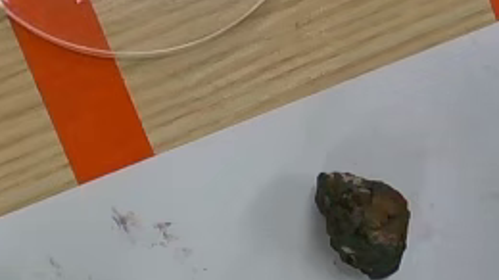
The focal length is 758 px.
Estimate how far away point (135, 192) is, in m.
0.19
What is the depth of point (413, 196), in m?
0.20
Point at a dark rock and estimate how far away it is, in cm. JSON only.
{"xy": [361, 223], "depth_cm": 17.3}
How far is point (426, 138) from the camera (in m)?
0.20
